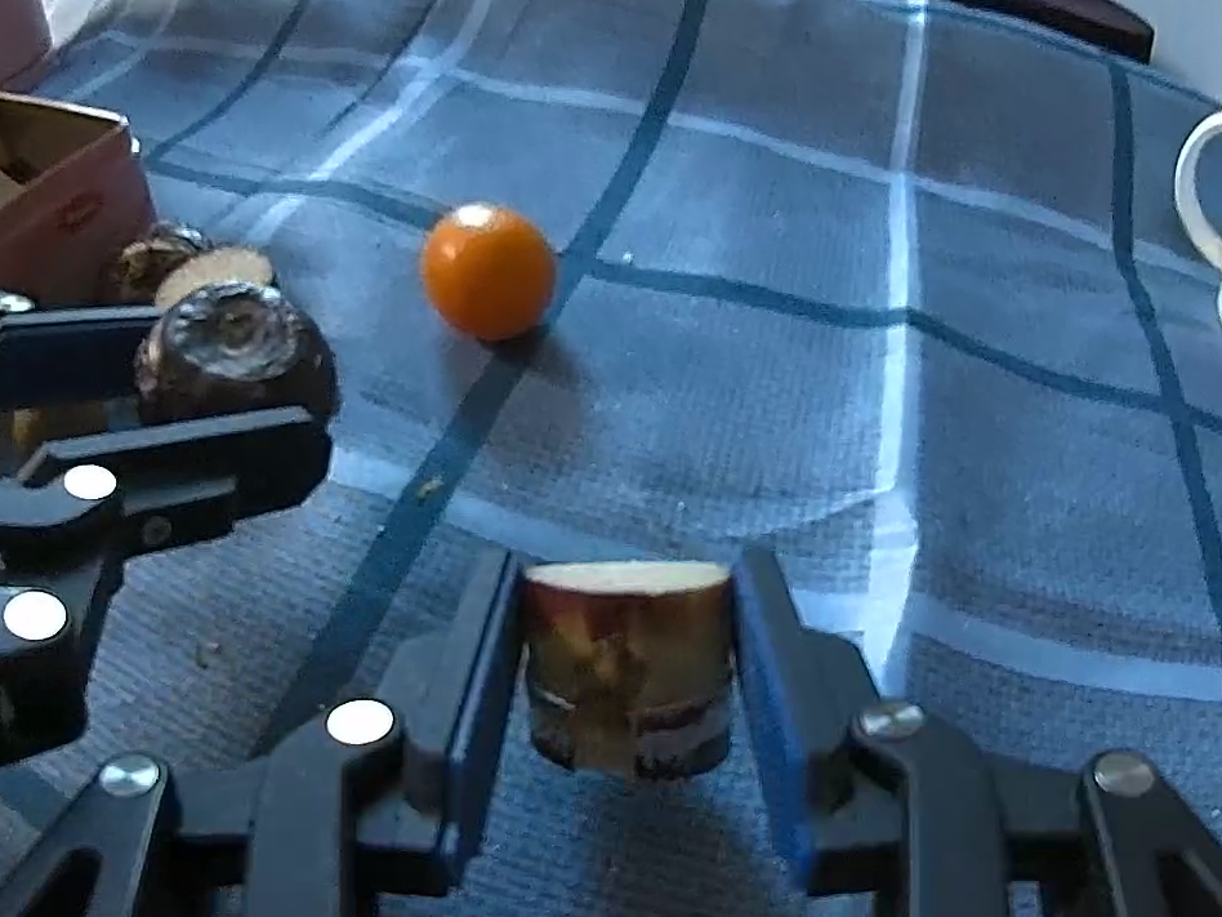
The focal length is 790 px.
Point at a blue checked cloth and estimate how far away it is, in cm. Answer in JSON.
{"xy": [884, 306], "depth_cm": 23.1}
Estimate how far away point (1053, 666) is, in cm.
14.6
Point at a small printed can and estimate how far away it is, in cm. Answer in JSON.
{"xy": [627, 672], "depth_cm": 10.3}
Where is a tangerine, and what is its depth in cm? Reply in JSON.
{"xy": [490, 271], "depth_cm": 20.2}
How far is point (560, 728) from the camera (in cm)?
10.5
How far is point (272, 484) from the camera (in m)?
0.123
